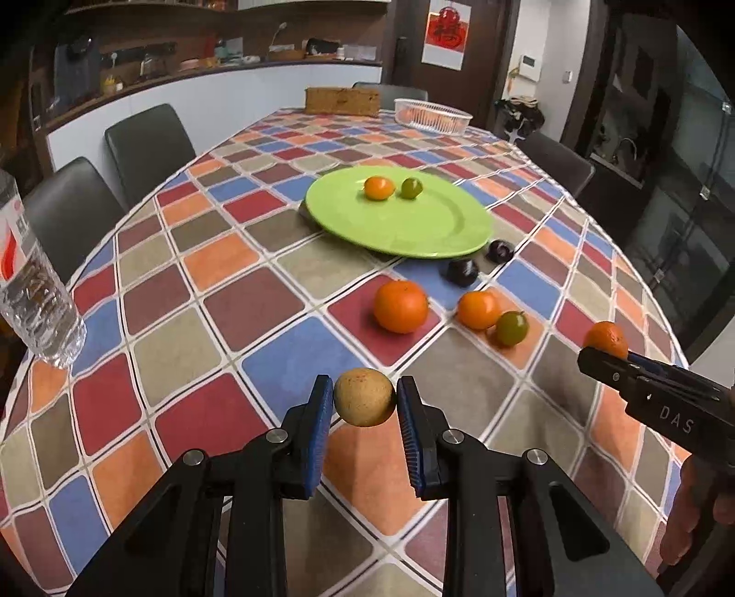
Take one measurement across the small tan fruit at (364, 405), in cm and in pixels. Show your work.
Real size ≈ 2.5 cm
Edges: (363, 367), (366, 427)
Size in pixels = sqrt((366 - 363)^2 + (427 - 367)^2) = 60 px
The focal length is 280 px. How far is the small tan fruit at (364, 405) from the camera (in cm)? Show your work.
Depth = focal length * real size / size in pixels = 280 * 2.5 / 60 = 11.7 cm
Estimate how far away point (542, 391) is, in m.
0.178
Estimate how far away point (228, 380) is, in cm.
16.5
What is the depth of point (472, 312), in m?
0.198
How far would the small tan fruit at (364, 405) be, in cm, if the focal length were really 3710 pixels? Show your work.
Depth = focal length * real size / size in pixels = 3710 * 2.5 / 60 = 154.6 cm
